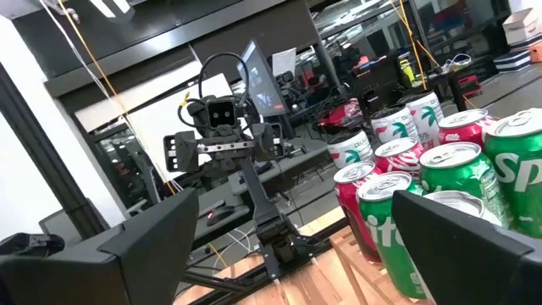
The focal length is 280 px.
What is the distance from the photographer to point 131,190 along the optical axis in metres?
3.370

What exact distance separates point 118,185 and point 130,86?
1216mm

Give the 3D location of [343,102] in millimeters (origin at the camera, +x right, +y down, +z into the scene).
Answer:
(662, -488, 2712)

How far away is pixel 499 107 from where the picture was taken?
3.056 m

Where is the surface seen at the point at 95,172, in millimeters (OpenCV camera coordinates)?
(-2124, 237, 3177)

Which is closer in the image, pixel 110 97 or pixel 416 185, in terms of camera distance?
pixel 416 185

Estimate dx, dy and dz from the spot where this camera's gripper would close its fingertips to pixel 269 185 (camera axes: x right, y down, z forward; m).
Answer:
(-0.037, 0.111, 0.967)

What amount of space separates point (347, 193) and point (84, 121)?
3750mm

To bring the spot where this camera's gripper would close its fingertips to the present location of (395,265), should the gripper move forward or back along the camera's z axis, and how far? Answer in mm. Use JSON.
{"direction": "forward", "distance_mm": 165}

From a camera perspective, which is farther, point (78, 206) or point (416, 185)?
point (78, 206)

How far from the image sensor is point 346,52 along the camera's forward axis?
3.715 meters

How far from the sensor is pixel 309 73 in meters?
3.657

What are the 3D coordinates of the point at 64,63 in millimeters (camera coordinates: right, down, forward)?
(-2387, -1002, 3046)

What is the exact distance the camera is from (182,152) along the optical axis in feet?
1.344

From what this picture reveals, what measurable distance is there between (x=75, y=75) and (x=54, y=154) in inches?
125.06

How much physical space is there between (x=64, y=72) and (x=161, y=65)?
3.427 feet

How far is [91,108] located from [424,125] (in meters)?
3.732

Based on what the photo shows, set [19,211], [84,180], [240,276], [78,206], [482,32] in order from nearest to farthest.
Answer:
[78,206] < [240,276] < [19,211] < [84,180] < [482,32]

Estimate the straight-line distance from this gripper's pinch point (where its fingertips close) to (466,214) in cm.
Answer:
5.4

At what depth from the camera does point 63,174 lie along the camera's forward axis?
1.883 ft

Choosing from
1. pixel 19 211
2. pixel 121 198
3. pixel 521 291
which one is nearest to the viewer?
pixel 521 291

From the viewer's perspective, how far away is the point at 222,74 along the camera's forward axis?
3265 millimetres

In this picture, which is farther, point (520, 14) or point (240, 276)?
point (520, 14)

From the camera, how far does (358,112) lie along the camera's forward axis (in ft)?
8.350

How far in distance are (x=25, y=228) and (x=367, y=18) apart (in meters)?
4.487

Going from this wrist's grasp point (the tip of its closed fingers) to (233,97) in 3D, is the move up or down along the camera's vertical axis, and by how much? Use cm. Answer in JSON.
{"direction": "up", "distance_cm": 11.2}

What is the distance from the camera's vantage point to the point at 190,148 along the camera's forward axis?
1.305ft
